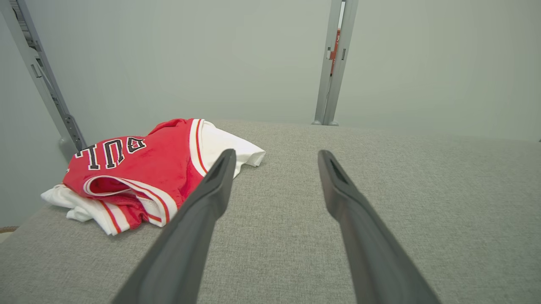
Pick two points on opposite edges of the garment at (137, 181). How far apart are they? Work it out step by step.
True span: about 25.2 cm
Edges: (60, 205), (256, 146)
Span in the image = sqrt((256 - 60)^2 + (205 - 146)^2) = 205 px
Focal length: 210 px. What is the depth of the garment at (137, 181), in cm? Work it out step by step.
Distance from the camera = focal length * true span / span in the image = 210 * 25.2 / 205 = 25.8 cm
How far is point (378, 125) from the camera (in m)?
0.793
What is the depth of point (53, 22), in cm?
62.6
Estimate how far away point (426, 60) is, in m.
0.672
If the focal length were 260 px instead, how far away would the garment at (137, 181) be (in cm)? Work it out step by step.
Distance from the camera = focal length * true span / span in the image = 260 * 25.2 / 205 = 32.0 cm
